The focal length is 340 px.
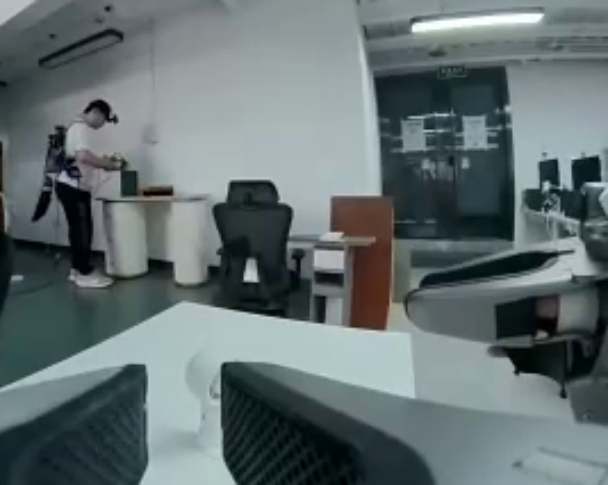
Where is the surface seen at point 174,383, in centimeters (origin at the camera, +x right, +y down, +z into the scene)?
(-20.5, 24.7, 54.2)

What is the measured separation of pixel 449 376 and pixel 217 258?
194.3cm

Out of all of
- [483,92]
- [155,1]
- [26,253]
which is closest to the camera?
[155,1]

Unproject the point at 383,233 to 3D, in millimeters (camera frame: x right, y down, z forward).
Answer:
(577, -61, 2618)

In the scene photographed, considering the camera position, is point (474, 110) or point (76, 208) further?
point (474, 110)

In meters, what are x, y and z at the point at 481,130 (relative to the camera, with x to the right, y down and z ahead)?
(2.566, -1.469, 4.826)

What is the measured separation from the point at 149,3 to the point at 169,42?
1.404ft

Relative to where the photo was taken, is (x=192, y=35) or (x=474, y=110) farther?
(x=474, y=110)

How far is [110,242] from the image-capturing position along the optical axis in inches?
104.83

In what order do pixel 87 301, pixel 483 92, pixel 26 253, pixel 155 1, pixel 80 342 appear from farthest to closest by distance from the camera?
1. pixel 483 92
2. pixel 26 253
3. pixel 155 1
4. pixel 87 301
5. pixel 80 342

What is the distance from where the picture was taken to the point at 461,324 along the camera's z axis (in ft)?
0.629

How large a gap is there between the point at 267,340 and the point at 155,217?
2692 mm

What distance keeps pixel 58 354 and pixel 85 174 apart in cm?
160.4

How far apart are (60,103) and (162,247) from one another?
227.4 centimetres

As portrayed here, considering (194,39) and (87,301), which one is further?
(194,39)

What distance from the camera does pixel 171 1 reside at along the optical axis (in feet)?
8.272

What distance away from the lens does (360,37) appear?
2.708 metres

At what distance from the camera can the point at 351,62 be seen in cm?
256.9

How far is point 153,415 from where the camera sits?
450mm

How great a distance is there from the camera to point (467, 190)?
5.003 metres

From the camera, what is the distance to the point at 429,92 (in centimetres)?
483.3

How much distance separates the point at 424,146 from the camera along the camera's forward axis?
16.442ft

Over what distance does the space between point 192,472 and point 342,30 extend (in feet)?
9.646
